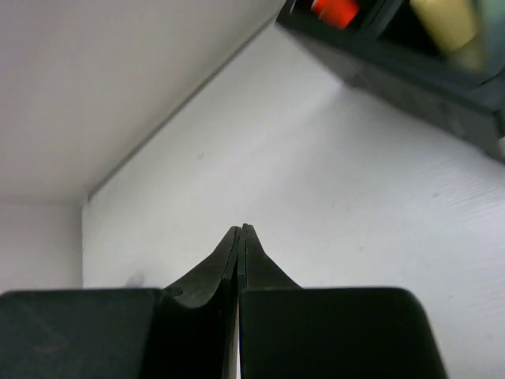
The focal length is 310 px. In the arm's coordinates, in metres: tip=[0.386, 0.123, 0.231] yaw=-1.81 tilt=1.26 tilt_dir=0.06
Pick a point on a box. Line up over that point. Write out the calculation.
Box: pixel (394, 47)
Spot straight below the gripper: (400, 252)
Error right in the picture ≈ 0.059 m
Error up in the picture ≈ 0.115 m
Picture right, in the arm's axes = (cos(yaw), sin(yaw)) = (cos(-1.81), sin(-1.81)) = (-0.237, -0.972)
Picture up, in the arm's axes = (-sin(yaw), cos(yaw)) = (0.972, -0.237)
Move = error right · picture right + error up · picture up = 0.059 · (-0.237, -0.972) + 0.115 · (0.972, -0.237) = (0.098, -0.085) m
New position = tip + move = (0.386, 0.123) + (0.098, -0.085) = (0.484, 0.038) m
Distance to move = √(0.098² + (-0.085)²) = 0.130 m
Lined up before the move (within 0.02 m)? 0.130 ≥ 0.02, so no
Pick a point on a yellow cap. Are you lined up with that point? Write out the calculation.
Yellow cap: pixel (446, 20)
Spot straight below the gripper: (400, 252)
Error right in the picture ≈ 0.086 m
Error up in the picture ≈ 0.129 m
Picture right, in the arm's axes = (cos(yaw), sin(yaw)) = (cos(-1.81), sin(-1.81)) = (-0.237, -0.972)
Picture up, in the arm's axes = (-sin(yaw), cos(yaw)) = (0.972, -0.237)
Move = error right · picture right + error up · picture up = 0.086 · (-0.237, -0.972) + 0.129 · (0.972, -0.237) = (0.105, -0.114) m
New position = tip + move = (0.386, 0.123) + (0.105, -0.114) = (0.491, 0.009) m
Distance to move = √(0.105² + (-0.114)²) = 0.155 m
Lined up (within 0.02 m)? 0.155 ≥ 0.02, so no
